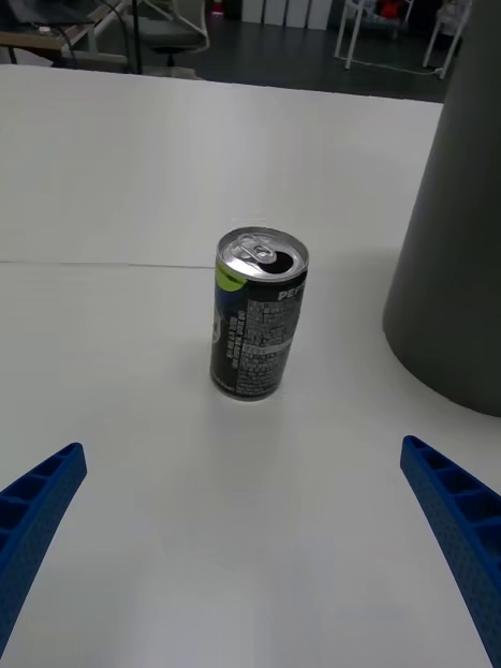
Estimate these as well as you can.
checking depth order, the point at (103, 280) or the gray bin at (459, 234) nearer the camera? The gray bin at (459, 234)
Between the point at (14, 422) and the point at (314, 72), what's closest to the camera? The point at (14, 422)
closest to cam between the can at (259, 313) and the point at (394, 91)? The can at (259, 313)
So how far away from us is the point at (231, 391) in this picture? A rough figure will do. 11 inches
